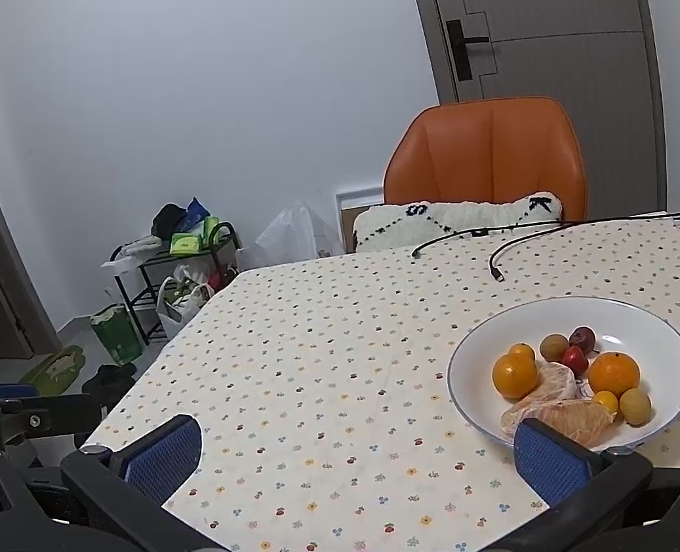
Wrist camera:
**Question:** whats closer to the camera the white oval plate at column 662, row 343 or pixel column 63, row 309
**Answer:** the white oval plate at column 662, row 343

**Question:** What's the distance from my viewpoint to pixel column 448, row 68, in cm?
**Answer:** 169.5 cm

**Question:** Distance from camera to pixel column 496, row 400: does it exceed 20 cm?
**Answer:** yes

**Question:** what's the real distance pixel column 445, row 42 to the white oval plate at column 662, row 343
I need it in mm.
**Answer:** 1604 mm

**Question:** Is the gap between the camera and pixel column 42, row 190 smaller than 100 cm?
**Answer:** no

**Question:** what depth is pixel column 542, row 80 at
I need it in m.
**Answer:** 1.623 m

